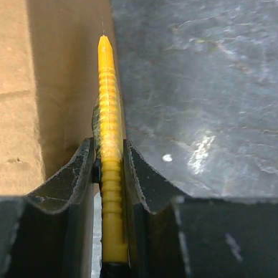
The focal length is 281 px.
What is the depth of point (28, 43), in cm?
11.4
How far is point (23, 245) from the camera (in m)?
0.036
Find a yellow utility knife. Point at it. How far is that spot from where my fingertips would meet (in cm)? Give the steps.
Where the fingertips would meet: at (109, 145), depth ≈ 14.9 cm
Yellow utility knife: at (109, 106), depth ≈ 12.7 cm
Forward = object depth - fingertip depth = 12.7 - 14.9 = -2.2 cm
Right of the fingertips ≈ 0.0 cm
Down from the fingertips ≈ -2.1 cm
Distance = √(forward² + right² + down²) = √((-2.2)² + 0.0² + (-2.1)²) = 3.0 cm
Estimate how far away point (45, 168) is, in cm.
11.6
